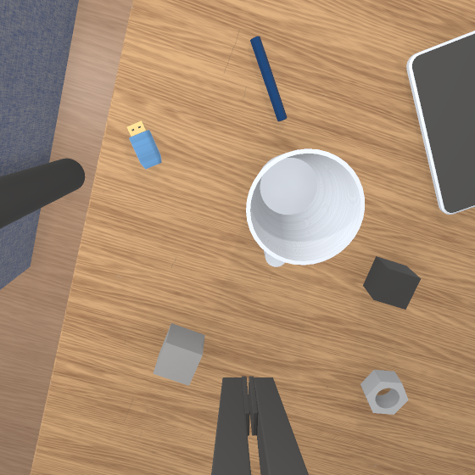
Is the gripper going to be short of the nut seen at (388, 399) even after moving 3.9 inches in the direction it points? yes
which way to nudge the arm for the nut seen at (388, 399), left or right Right, that's it.
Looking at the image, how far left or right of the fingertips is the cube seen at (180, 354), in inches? Best guess: 1.9 inches left.
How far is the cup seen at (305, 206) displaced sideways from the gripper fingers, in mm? 69 millimetres right.
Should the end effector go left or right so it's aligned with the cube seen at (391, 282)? Confirmed: right.
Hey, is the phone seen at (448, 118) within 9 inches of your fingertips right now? no
